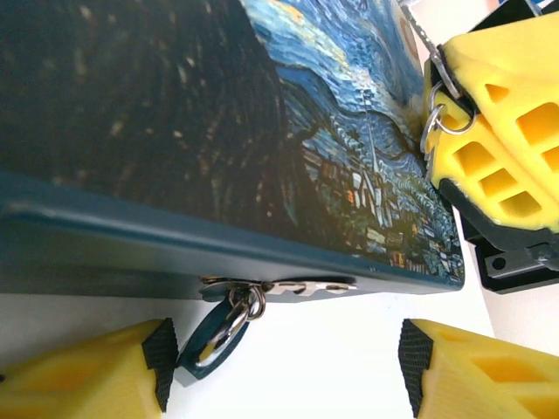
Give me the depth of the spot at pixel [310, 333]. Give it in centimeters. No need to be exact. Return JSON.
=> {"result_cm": 17}
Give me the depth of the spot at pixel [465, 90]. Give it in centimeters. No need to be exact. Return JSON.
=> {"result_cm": 9}
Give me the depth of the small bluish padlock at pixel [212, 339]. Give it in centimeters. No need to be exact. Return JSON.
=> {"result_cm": 9}
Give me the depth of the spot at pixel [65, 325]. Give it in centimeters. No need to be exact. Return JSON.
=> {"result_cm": 9}
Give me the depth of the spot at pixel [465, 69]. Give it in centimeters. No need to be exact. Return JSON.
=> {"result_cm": 9}
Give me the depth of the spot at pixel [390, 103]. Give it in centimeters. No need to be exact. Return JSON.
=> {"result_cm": 10}
